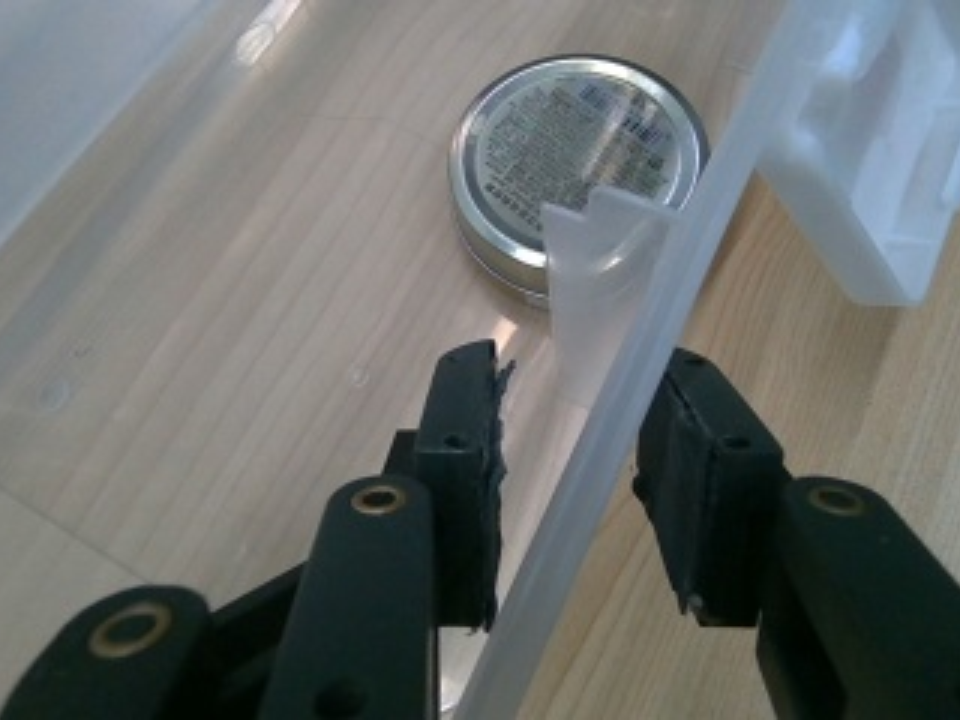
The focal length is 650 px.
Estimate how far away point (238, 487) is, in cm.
17.4
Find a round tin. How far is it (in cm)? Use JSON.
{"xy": [580, 124], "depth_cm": 17.0}
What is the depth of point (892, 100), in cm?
11.6
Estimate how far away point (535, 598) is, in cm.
7.6
